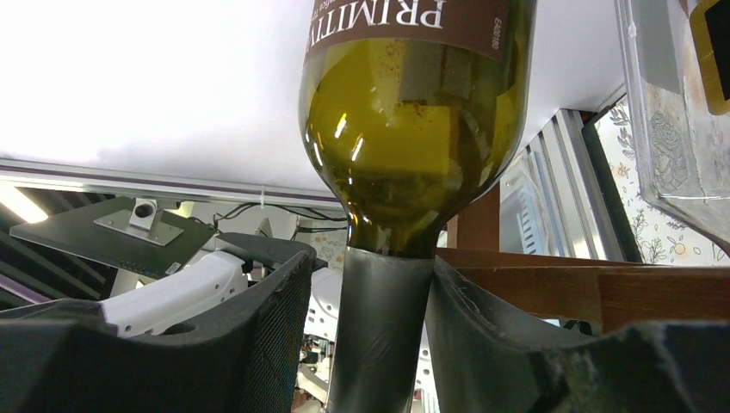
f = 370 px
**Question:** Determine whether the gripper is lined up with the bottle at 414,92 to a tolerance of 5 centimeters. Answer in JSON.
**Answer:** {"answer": false}

